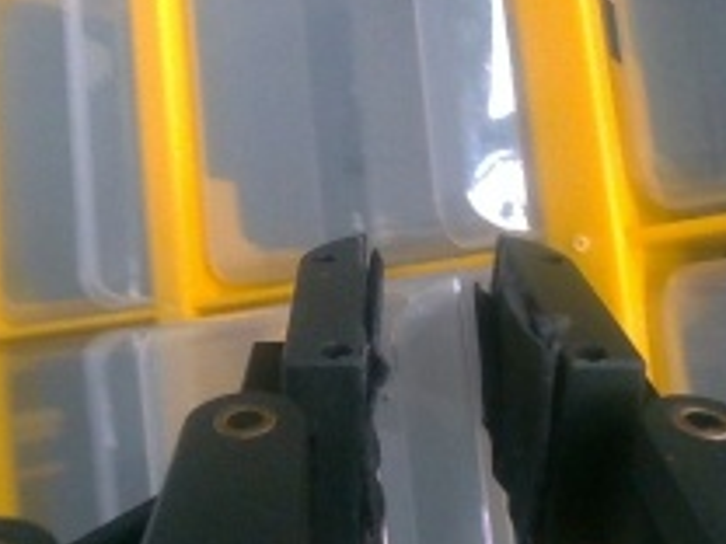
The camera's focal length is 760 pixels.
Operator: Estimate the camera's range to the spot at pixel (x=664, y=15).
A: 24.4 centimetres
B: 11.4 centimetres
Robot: B
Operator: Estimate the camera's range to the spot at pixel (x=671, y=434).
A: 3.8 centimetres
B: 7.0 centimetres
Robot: B
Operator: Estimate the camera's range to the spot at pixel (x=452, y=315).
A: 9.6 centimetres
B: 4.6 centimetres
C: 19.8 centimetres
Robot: A
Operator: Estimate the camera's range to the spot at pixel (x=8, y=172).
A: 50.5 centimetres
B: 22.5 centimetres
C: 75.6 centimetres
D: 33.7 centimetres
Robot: B
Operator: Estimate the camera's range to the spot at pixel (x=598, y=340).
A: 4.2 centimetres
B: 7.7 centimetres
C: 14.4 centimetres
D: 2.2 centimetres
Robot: B
